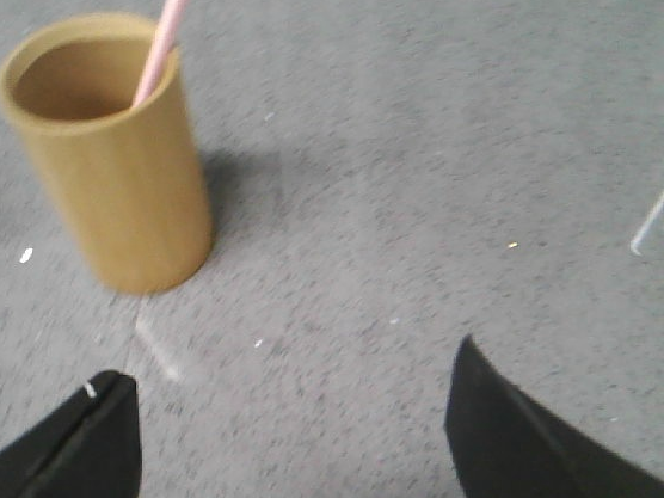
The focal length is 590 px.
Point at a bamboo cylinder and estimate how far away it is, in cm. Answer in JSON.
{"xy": [120, 177], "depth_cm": 26.9}
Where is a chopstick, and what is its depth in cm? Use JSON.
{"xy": [165, 41], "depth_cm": 26.3}
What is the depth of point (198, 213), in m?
0.336
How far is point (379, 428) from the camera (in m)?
0.296
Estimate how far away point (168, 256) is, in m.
0.328
